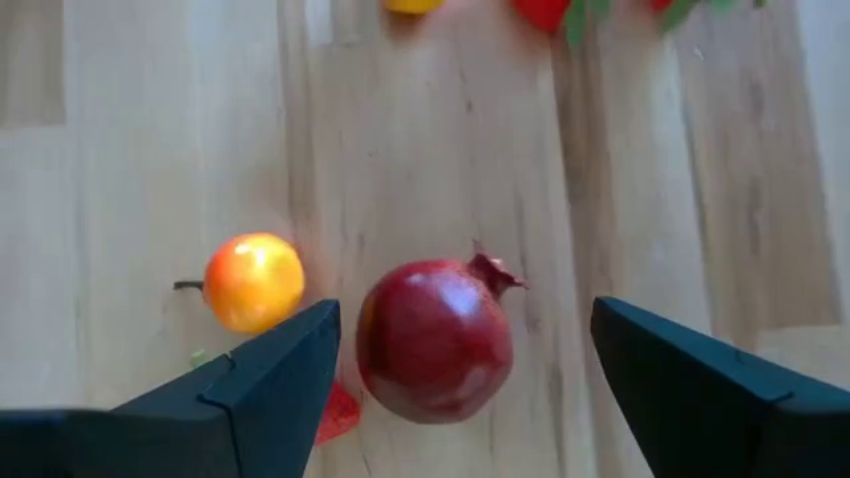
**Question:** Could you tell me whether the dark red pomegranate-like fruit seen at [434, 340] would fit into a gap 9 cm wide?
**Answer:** yes

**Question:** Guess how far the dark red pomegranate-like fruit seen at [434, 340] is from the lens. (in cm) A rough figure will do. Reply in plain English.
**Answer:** Maybe 11 cm.

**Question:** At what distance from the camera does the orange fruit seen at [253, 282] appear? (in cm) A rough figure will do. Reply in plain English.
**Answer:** I'd say 13 cm.

